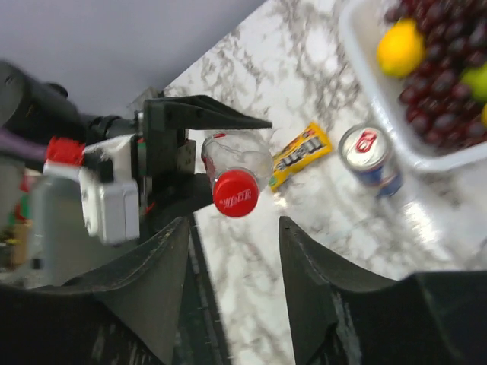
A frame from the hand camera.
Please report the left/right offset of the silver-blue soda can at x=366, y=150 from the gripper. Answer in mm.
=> right 131 millimetres
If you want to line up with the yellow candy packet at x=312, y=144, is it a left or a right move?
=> right
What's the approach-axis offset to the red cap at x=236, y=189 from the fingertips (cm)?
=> 3.9 centimetres
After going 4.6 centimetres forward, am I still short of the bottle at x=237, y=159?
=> yes
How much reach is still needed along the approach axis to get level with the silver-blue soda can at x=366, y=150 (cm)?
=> 14.2 centimetres
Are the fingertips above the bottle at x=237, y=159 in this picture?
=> no
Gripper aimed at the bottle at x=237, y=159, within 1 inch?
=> no
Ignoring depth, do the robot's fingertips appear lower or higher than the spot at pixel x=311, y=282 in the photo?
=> higher
